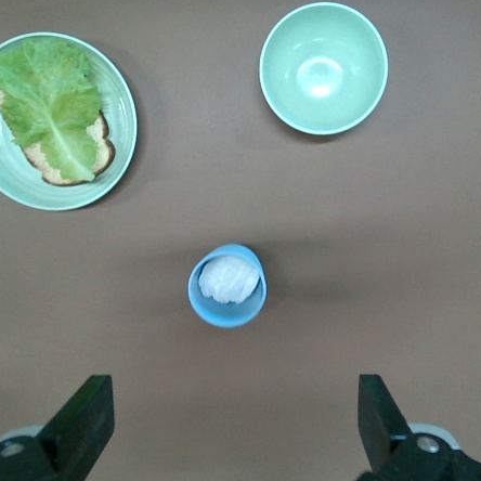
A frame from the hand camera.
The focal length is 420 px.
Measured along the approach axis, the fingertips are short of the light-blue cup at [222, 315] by 28.9 cm.
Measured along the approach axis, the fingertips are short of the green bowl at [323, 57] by 33.3 cm.
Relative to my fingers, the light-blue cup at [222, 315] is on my left.
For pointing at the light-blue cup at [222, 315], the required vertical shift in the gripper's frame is down.
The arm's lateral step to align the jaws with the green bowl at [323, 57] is 7.8 cm right.
